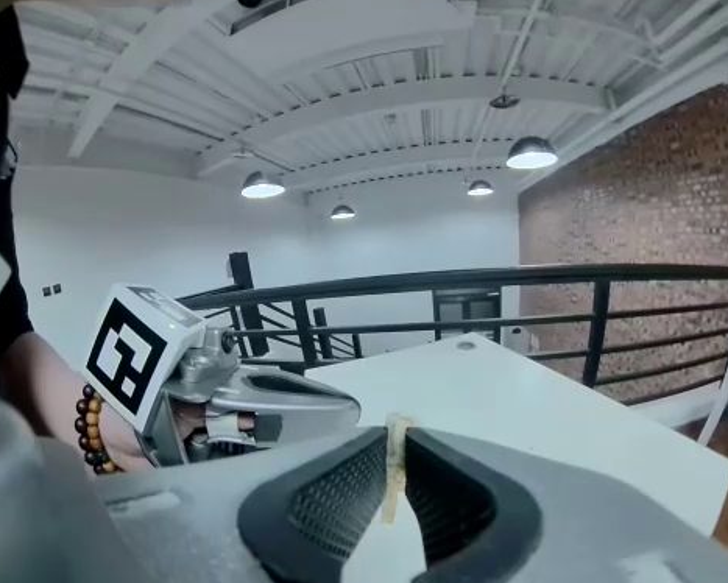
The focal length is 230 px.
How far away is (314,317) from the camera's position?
160.71 inches

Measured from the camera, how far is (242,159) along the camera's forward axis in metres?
3.69

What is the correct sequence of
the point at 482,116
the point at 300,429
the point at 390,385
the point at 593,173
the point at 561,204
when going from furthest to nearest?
the point at 561,204
the point at 482,116
the point at 593,173
the point at 390,385
the point at 300,429

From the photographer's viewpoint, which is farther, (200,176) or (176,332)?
(200,176)

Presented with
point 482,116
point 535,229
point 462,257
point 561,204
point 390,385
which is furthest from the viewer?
point 462,257

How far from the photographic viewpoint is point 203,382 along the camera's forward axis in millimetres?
155

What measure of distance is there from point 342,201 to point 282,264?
2.23 metres

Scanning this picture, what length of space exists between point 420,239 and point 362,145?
2719mm

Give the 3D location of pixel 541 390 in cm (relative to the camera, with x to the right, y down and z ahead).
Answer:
(38.8, 21.7, 40.5)

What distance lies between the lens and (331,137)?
11.556ft

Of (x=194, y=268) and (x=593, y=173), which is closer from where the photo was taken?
(x=593, y=173)

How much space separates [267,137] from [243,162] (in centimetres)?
139.7

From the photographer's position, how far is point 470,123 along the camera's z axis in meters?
3.10

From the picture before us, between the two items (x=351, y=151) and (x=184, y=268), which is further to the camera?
(x=351, y=151)

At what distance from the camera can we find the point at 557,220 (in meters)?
3.46

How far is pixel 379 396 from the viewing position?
0.52 meters

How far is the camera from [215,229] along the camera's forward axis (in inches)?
146.22

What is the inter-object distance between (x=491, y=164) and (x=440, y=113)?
2818mm

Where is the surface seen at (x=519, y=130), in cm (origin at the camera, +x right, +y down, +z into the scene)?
(254.0, -282.2, 308.8)

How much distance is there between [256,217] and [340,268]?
2.52 m

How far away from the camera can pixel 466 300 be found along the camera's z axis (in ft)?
19.71

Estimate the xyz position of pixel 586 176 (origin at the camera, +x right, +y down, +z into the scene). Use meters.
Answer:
(3.170, -1.770, 2.390)

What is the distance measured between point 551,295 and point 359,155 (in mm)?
4762
